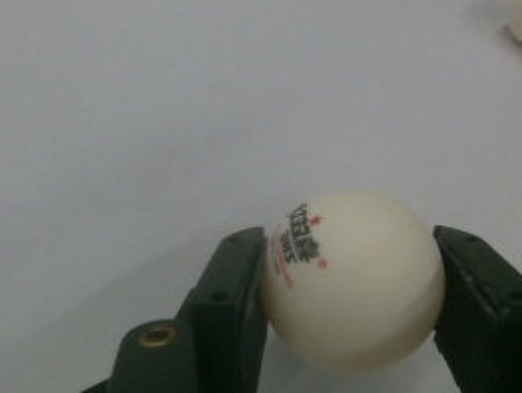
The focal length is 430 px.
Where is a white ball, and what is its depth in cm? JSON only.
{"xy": [351, 290], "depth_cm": 7.5}
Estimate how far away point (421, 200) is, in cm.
16.7
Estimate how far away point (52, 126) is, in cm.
16.0
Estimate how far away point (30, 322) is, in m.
0.12
